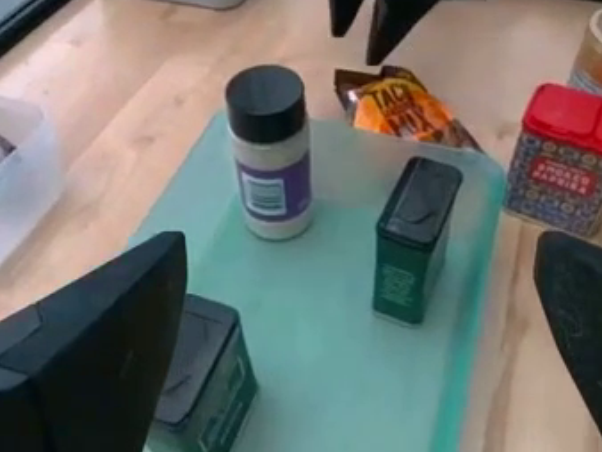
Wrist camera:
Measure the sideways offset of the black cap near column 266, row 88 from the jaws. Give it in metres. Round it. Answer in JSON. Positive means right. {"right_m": -0.03}
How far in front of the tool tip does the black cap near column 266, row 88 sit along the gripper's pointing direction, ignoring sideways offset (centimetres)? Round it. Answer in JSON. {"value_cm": 22}
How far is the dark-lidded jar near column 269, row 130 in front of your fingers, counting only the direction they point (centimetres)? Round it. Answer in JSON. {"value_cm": 20}
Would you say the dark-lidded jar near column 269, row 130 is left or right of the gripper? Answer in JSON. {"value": "left"}
